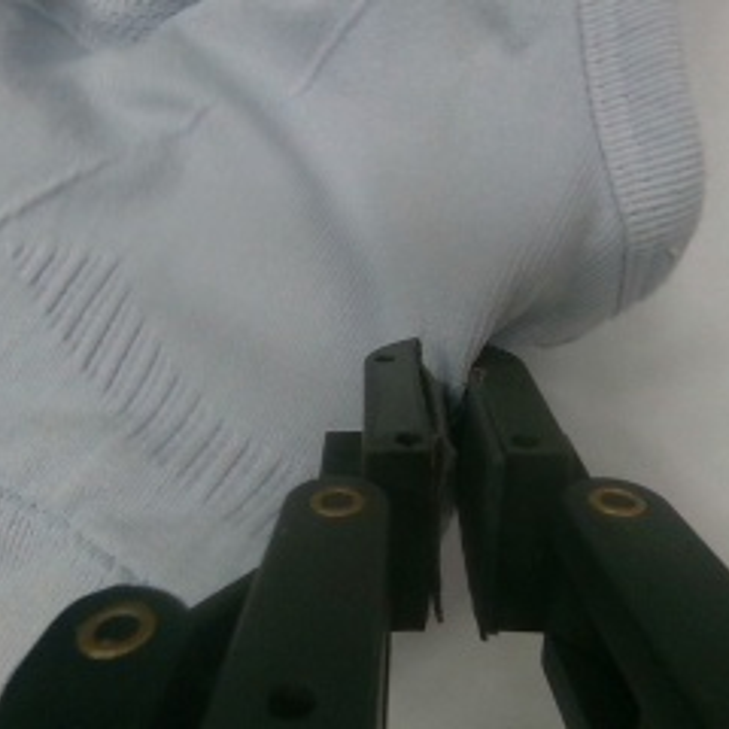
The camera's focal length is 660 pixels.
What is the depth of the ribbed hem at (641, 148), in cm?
9.1
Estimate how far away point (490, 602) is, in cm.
7.5
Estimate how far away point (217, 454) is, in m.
0.112
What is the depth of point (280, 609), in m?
0.055
